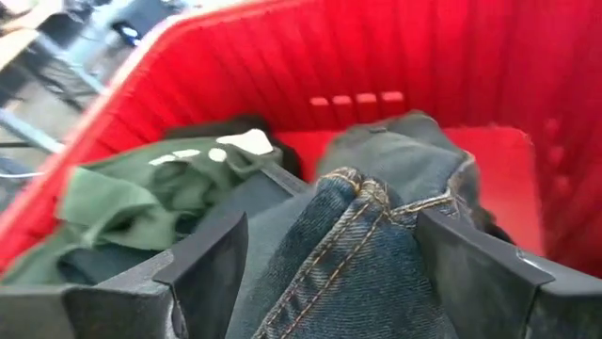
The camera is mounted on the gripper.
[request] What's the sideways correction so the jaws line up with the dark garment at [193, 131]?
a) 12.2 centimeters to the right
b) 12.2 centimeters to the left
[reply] b
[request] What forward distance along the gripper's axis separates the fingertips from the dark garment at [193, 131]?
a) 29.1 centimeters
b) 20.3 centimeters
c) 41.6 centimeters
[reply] b
